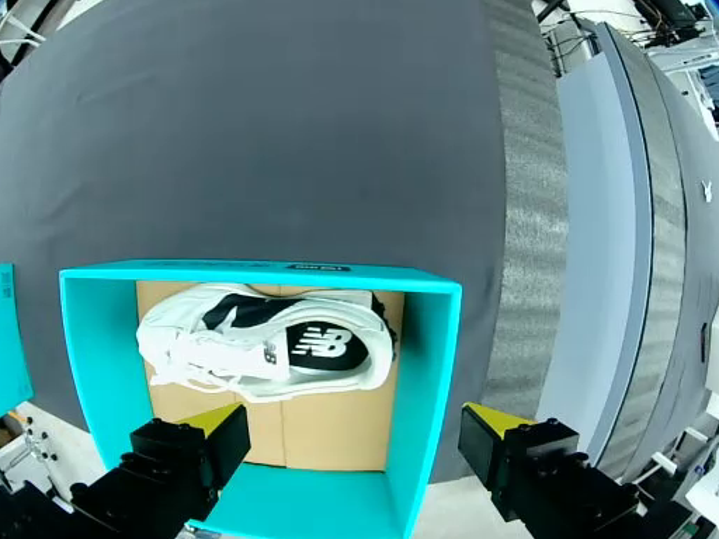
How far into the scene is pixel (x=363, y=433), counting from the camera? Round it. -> 0.35m
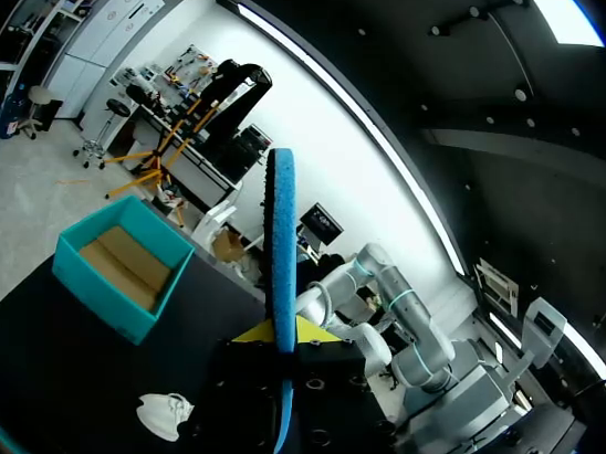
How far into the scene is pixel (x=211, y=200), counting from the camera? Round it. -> 3.09m
